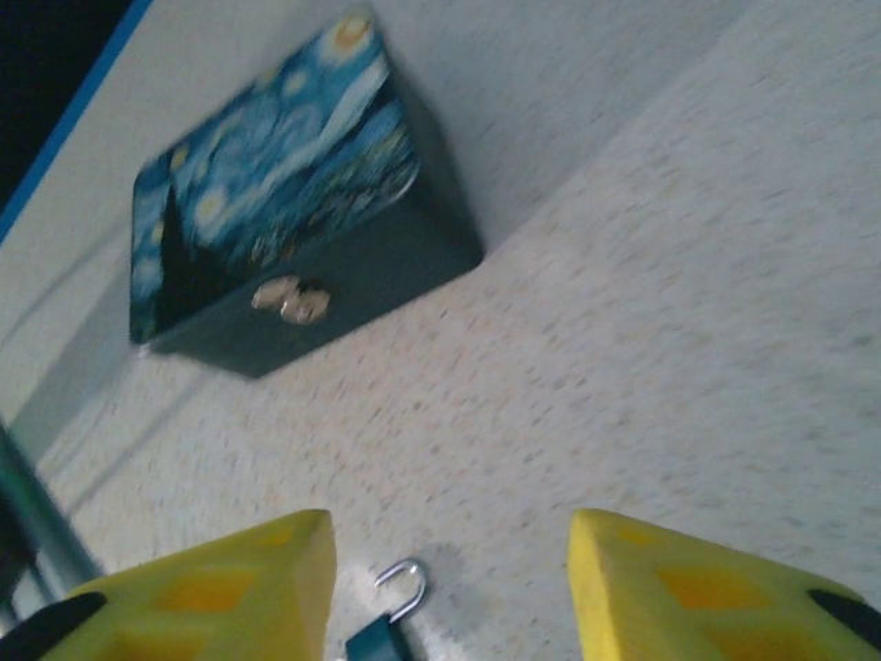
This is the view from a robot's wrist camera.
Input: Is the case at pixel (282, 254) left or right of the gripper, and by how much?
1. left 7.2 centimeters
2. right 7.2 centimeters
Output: 1. left 7.2 centimeters
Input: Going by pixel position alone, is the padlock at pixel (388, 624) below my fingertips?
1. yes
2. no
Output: 1. yes
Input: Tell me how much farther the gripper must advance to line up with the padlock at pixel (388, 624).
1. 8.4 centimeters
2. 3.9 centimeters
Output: 1. 8.4 centimeters
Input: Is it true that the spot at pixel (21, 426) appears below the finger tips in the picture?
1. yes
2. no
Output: 2. no
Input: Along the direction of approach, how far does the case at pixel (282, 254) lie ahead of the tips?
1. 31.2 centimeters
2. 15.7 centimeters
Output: 2. 15.7 centimeters
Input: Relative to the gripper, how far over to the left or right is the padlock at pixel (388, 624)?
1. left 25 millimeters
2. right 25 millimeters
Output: 1. left 25 millimeters
